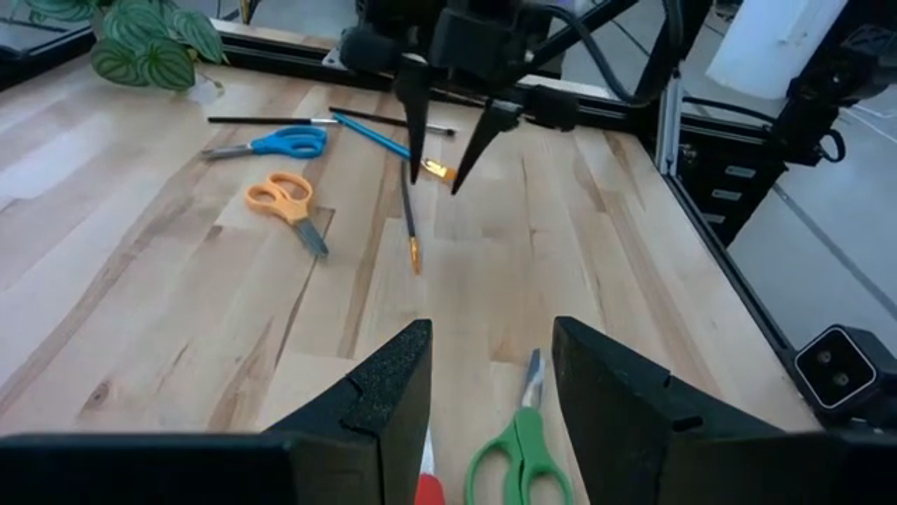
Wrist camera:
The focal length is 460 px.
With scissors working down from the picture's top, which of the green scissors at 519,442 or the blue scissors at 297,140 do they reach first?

the blue scissors

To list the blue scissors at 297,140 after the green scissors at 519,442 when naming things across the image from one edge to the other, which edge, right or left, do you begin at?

right

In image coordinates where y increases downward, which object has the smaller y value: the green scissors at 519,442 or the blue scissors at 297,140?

the blue scissors

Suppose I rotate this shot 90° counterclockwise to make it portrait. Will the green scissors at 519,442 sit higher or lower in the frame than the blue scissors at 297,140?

higher

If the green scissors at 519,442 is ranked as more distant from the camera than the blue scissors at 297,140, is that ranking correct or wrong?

wrong

